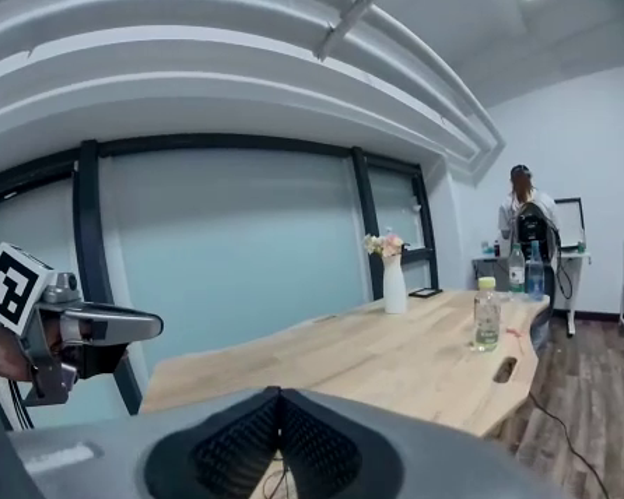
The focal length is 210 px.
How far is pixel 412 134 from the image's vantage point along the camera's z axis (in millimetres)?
1630

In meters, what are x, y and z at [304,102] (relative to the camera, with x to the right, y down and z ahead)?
(-0.018, -0.785, 1.055)

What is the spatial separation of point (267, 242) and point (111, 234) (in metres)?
0.843

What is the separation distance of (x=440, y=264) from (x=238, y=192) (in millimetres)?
2033

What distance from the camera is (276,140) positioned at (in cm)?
127.0

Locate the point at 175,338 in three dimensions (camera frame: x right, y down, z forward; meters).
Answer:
(-0.689, 0.443, 0.872)

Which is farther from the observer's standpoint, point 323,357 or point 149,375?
point 149,375

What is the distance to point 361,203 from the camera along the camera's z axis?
160.8cm

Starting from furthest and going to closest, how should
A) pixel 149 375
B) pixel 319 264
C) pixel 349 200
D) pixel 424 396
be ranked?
pixel 349 200 → pixel 319 264 → pixel 149 375 → pixel 424 396

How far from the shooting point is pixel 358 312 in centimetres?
95.9

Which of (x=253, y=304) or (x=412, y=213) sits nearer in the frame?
(x=253, y=304)

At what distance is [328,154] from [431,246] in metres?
1.396

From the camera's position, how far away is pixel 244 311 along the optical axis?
1.092 metres

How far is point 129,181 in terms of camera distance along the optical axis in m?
0.842

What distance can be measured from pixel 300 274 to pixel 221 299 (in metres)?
0.503

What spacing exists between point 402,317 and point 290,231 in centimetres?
80.7

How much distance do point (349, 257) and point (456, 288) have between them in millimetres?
1326

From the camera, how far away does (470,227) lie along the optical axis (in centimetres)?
218.8

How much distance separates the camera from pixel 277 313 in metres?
1.200

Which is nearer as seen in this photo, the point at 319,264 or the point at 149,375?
the point at 149,375

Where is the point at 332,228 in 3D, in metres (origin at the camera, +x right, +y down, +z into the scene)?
(0.140, -0.145, 1.488)

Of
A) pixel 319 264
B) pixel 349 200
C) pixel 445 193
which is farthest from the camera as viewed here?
pixel 445 193

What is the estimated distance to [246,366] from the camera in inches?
20.90
